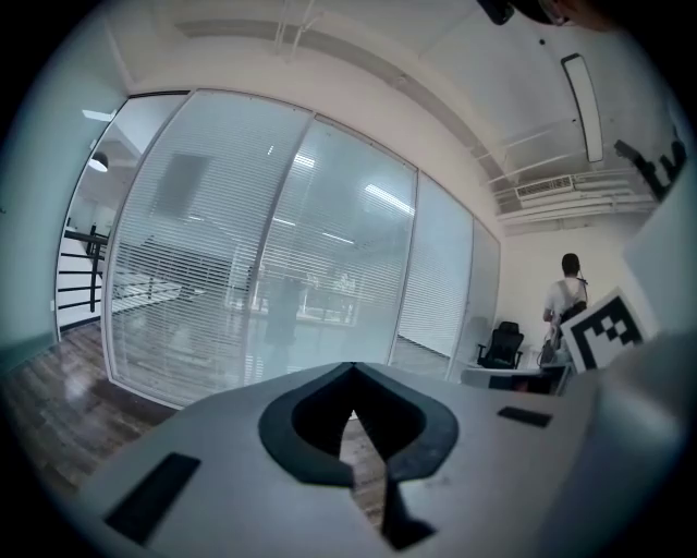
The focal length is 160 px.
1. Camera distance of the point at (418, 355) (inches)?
The point at (418, 355) sits about 62.2 in away.
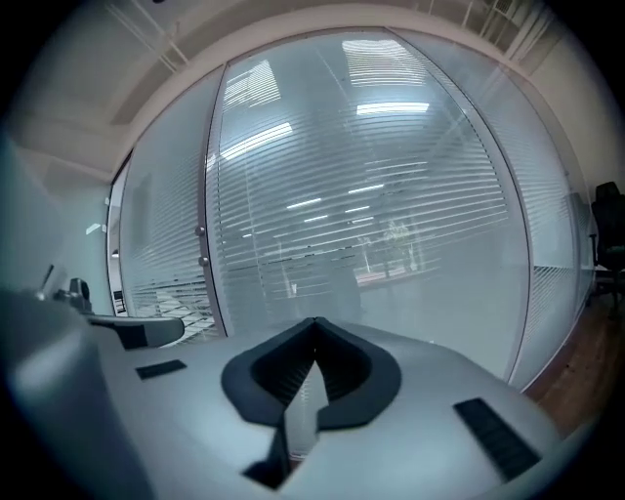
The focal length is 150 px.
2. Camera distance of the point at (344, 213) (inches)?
The point at (344, 213) sits about 14.0 in away.
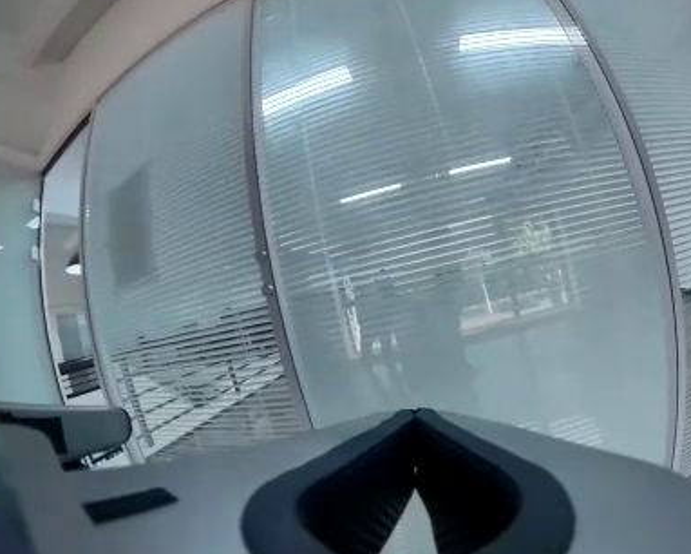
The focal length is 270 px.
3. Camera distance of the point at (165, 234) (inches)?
The point at (165, 234) sits about 38.4 in away.
